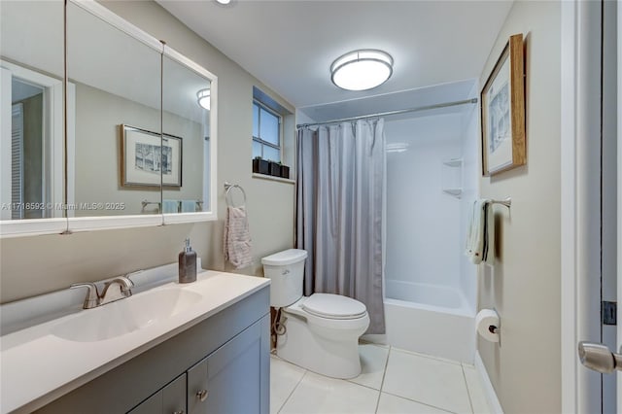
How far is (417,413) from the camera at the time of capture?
144 cm

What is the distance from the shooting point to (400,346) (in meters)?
2.09

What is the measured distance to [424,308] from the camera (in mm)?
2020

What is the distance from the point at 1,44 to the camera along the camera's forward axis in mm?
698

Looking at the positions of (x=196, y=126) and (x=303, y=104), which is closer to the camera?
(x=196, y=126)

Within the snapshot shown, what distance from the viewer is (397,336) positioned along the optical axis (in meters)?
2.10

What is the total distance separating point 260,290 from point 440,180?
2.43 m

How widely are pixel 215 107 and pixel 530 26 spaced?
1.54 meters

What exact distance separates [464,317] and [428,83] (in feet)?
6.07

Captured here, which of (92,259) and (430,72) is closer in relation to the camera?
(92,259)

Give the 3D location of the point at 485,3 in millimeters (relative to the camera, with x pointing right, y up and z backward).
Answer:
(833, 973, -1164)

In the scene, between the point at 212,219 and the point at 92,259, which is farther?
the point at 212,219

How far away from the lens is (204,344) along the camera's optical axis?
0.88 meters

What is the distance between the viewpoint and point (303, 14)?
4.04ft

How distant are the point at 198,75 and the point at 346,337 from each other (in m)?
1.90

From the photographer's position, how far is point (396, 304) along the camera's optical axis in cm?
211

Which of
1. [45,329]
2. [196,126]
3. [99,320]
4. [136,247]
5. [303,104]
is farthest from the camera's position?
[303,104]

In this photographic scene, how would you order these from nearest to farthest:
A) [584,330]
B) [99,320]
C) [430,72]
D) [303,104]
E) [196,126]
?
[584,330], [99,320], [196,126], [430,72], [303,104]

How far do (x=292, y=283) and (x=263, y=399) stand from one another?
83cm

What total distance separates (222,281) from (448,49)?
190 centimetres

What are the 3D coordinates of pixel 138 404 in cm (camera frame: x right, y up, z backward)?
(-47, -54, -67)

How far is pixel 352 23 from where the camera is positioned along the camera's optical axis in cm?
129

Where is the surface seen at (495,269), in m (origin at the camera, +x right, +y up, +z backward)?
(1.08, -0.37, -1.43)
